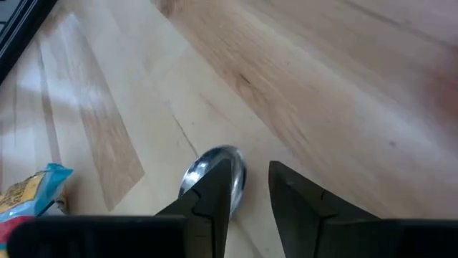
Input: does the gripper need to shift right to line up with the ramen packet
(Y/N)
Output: N
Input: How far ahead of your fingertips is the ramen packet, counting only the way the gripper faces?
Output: ~47 millimetres
